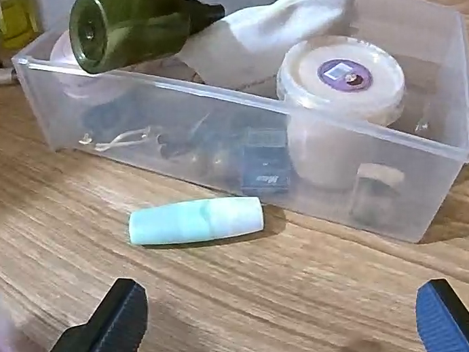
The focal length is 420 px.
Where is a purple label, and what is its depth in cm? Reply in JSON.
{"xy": [344, 75], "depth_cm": 21.0}
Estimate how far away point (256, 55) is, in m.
0.22
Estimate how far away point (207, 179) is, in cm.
23.3
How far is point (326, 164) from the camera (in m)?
0.19
